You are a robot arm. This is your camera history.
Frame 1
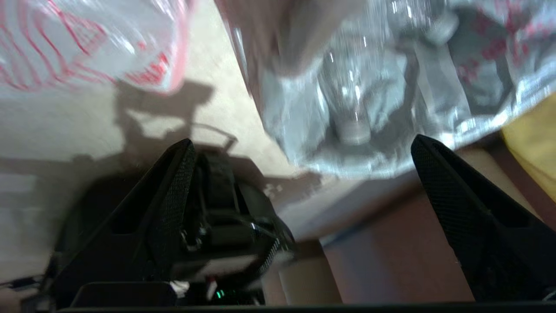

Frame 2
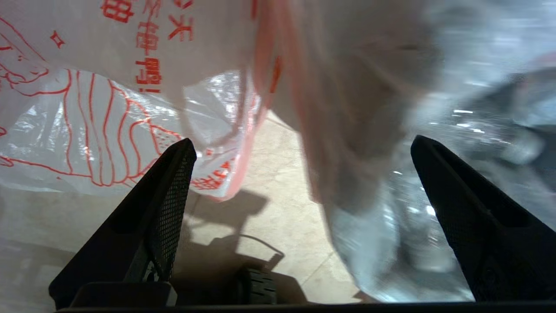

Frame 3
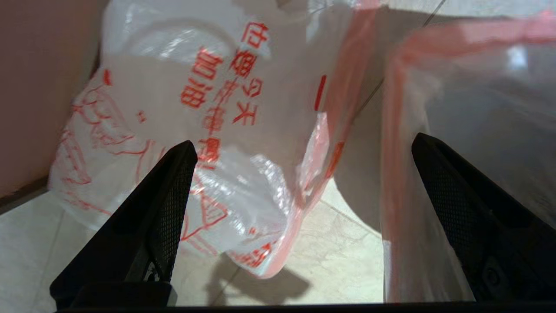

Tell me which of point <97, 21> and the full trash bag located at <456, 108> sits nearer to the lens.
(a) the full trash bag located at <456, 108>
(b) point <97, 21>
a

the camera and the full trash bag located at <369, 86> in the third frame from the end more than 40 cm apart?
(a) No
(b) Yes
a

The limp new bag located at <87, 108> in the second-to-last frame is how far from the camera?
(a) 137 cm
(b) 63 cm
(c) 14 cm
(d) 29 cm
d

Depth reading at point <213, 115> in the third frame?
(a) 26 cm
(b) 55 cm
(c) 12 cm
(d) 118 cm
a

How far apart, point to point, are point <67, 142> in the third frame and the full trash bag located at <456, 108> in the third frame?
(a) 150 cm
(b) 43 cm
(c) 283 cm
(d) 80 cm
b

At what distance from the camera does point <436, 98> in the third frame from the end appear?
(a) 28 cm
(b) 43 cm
a

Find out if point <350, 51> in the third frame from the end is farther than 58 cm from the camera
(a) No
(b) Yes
a

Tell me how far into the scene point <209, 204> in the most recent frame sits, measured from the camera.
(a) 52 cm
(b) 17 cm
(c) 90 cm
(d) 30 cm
d

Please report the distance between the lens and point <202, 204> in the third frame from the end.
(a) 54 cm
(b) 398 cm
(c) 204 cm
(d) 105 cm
a

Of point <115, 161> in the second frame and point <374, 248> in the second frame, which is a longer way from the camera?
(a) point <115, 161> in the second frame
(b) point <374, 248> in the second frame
a

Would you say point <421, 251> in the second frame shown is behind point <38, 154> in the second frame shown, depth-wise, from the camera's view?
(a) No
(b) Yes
a

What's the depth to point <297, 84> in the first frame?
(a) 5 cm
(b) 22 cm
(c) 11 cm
b

